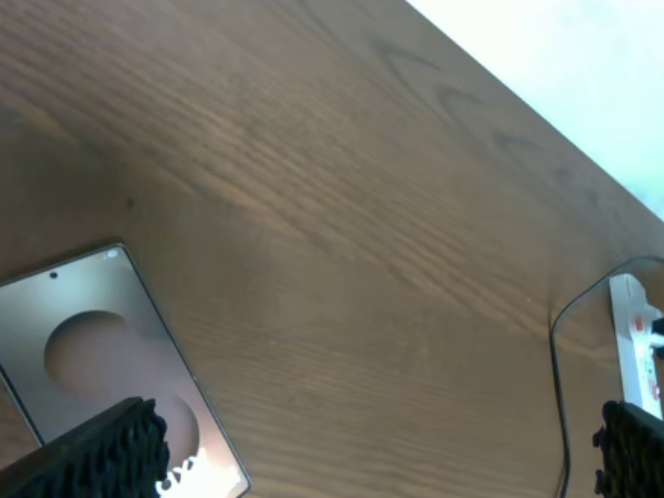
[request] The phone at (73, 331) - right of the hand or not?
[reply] no
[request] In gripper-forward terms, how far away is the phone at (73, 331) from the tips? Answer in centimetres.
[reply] 13.9 cm
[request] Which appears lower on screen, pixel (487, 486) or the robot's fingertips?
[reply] pixel (487, 486)
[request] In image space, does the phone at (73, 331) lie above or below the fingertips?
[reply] above
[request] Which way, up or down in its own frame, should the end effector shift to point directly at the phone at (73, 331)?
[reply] down
